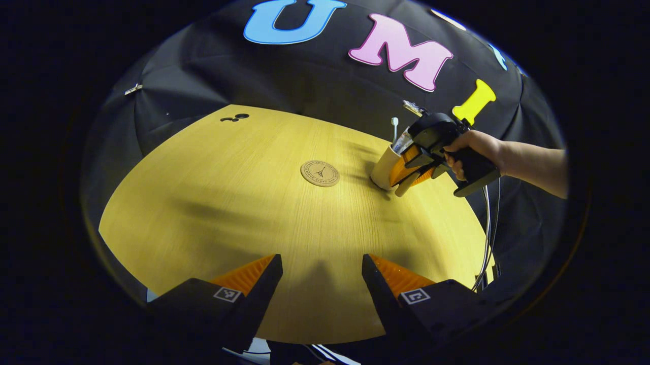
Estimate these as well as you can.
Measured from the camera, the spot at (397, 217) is 32.0 cm away.
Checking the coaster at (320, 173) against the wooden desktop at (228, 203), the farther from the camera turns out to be the coaster.
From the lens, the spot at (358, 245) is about 24.6 cm away.
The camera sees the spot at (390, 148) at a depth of 34.3 cm.
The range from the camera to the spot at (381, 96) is 49.5 cm.
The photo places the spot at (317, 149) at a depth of 43.7 cm.
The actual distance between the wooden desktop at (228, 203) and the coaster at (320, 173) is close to 20.4 cm.
